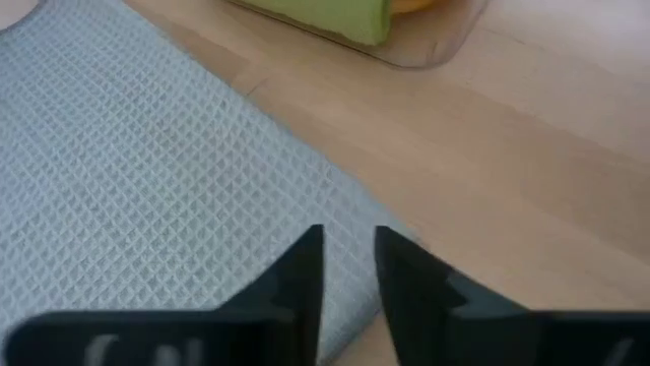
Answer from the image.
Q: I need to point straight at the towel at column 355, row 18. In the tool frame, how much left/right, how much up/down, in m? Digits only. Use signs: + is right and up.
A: 0.006, 0.077
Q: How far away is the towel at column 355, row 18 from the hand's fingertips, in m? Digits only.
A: 0.134
